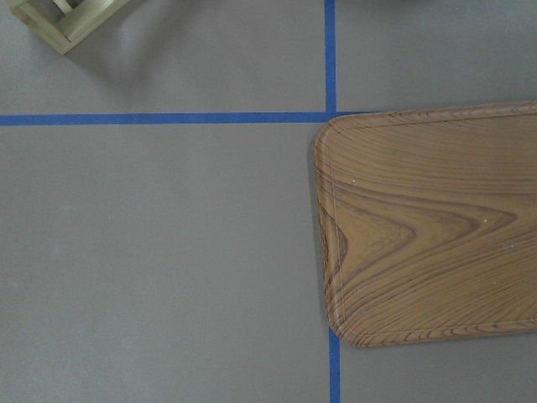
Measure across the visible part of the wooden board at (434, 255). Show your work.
Physical size: about 21.1 cm
Edge pixels: (424, 111), (441, 338)
Size in the image = sqrt((441 - 424)^2 + (338 - 111)^2) = 228 px
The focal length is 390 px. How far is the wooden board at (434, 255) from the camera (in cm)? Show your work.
Distance from the camera = focal length * physical size / size in the image = 390 * 21.1 / 228 = 36.1 cm
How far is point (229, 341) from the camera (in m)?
0.368
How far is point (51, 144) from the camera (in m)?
0.367
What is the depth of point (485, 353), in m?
0.371
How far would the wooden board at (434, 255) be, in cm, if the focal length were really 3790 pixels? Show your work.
Distance from the camera = focal length * physical size / size in the image = 3790 * 21.1 / 228 = 350.7 cm
